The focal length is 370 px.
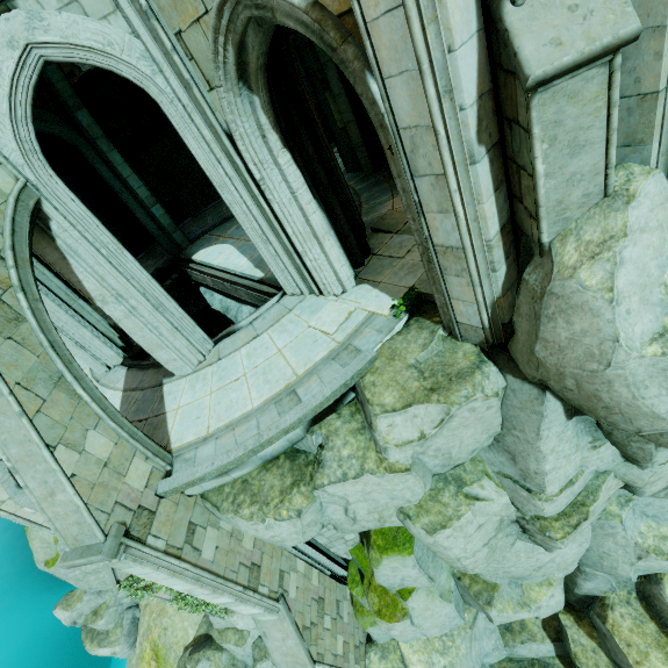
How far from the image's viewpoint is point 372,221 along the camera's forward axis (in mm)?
9983

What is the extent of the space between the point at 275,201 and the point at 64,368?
14.4 feet

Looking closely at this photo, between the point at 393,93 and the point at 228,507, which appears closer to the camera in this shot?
the point at 393,93

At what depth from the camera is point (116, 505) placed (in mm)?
5649

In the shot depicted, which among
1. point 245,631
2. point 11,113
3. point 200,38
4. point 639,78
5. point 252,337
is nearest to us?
point 639,78

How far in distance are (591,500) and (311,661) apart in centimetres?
745

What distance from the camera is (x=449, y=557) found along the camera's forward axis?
667cm

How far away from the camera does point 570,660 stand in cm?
1032

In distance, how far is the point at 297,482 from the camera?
20.9 ft

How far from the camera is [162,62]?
5811mm

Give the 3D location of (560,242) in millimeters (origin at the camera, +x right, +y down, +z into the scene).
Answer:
(2407, -970, 3961)

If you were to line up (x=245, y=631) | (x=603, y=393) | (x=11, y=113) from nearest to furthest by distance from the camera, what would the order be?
1. (x=603, y=393)
2. (x=11, y=113)
3. (x=245, y=631)

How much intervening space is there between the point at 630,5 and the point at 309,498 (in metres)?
6.68

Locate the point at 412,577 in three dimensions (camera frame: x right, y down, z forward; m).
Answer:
(1.91, 5.90, 8.88)

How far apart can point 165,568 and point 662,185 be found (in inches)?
331

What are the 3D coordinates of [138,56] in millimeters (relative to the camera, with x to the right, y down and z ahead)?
(-3027, -4299, 5837)

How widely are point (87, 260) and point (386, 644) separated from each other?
43.6 ft

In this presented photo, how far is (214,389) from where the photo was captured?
7823 mm

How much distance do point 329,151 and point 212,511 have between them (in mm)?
7865

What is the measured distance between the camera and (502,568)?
28.2 feet

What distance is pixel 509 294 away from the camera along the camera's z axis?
5.10 m

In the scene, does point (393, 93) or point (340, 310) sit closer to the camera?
point (393, 93)

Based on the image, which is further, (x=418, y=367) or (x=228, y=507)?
(x=228, y=507)
